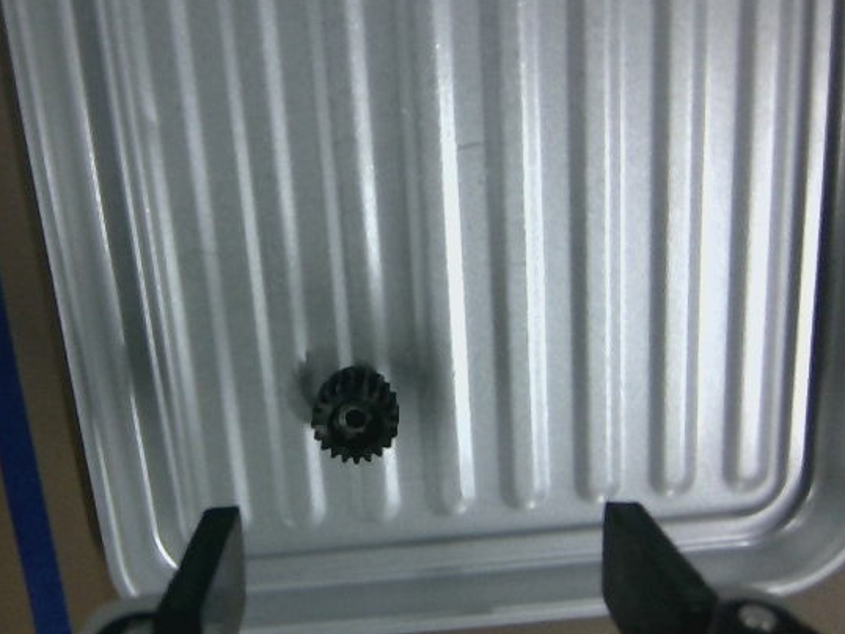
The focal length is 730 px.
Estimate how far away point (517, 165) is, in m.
0.178
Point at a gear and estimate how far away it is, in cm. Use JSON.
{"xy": [354, 419], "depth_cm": 18.2}
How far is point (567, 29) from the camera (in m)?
0.170
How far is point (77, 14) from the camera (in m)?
0.166
